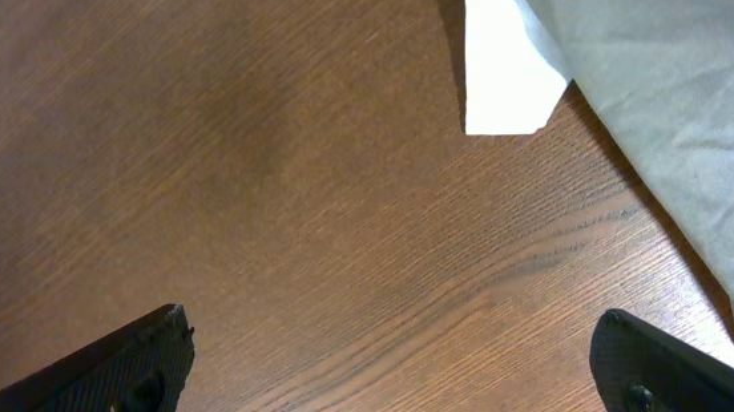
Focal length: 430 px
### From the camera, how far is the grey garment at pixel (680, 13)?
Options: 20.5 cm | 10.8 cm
20.5 cm

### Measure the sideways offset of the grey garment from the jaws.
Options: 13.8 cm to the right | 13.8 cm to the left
13.8 cm to the right

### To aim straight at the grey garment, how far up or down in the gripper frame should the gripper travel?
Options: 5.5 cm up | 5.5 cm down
5.5 cm up

